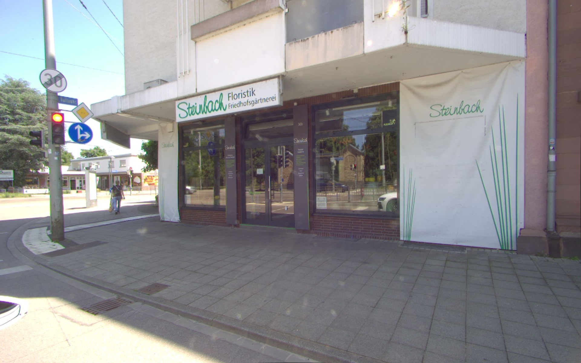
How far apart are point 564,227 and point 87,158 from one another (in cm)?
7913

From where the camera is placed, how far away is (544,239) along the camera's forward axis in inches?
194

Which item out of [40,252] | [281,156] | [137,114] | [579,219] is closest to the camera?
[579,219]

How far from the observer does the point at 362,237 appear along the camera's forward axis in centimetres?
672

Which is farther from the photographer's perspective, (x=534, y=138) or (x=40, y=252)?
(x=40, y=252)

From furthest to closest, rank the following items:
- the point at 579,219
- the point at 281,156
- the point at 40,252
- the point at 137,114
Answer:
the point at 281,156, the point at 137,114, the point at 40,252, the point at 579,219

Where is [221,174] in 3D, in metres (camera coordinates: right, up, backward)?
(-2.57, 0.45, -10.98)

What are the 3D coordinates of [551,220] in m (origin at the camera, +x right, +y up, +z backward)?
(4.39, -0.55, -5.01)

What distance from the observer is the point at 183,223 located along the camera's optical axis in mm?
9588

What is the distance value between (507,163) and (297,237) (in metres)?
4.40

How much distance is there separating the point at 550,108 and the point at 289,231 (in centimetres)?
569

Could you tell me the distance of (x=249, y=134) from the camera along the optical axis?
894 cm

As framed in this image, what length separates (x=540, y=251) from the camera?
496 centimetres

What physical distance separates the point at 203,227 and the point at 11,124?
57.4 meters

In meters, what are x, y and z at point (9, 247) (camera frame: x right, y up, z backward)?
(-7.08, -1.47, -7.48)

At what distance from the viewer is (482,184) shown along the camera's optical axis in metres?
5.54

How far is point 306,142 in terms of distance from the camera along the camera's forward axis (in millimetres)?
7256

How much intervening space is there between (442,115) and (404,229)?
2311 mm

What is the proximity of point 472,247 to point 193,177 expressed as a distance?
8.09 meters

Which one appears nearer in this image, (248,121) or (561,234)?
(561,234)

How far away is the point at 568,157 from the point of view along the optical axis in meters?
4.92

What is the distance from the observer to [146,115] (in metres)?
9.02
